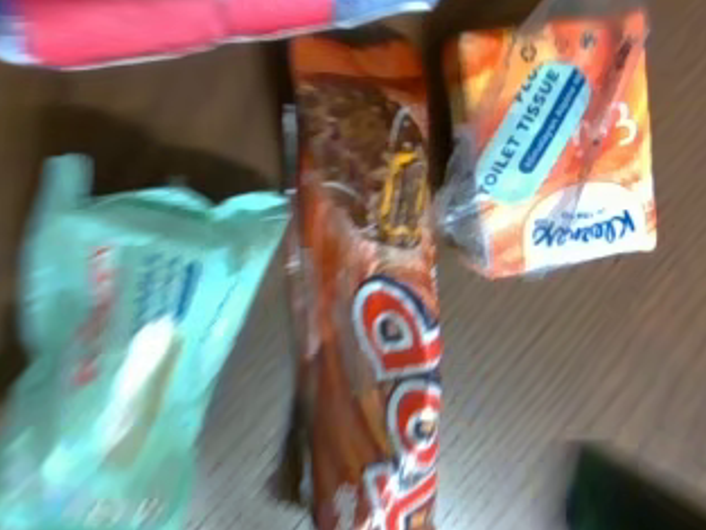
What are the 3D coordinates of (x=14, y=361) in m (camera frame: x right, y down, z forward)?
(-0.109, 0.032, 0.222)

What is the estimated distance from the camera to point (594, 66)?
226 millimetres

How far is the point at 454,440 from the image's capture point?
28.0 centimetres

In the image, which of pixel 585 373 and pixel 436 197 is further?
pixel 585 373

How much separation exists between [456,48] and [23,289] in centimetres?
15.1

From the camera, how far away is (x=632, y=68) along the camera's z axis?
229 millimetres

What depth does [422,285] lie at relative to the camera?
230 mm

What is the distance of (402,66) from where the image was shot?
22.9cm

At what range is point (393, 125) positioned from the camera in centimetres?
22.3

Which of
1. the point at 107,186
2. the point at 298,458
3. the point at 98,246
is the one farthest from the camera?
the point at 298,458

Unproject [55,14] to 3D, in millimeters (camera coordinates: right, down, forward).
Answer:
(-67, -57, 156)

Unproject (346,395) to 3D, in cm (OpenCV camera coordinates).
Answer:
(-0.3, 4.2, 24.3)

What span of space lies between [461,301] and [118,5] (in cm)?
15.7

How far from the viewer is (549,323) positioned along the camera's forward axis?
0.281 meters

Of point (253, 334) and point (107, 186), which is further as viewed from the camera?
point (253, 334)

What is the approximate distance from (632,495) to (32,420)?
0.524 feet

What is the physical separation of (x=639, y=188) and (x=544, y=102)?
0.040 metres

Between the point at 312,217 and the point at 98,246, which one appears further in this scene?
the point at 312,217

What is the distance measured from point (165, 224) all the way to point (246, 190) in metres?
0.044

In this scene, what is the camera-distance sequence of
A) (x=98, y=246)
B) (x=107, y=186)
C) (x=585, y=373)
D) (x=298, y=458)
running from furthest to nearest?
(x=585, y=373)
(x=298, y=458)
(x=107, y=186)
(x=98, y=246)

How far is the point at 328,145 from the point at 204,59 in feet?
0.153

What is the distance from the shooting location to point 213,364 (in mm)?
222

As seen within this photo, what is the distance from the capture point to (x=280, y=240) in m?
0.241
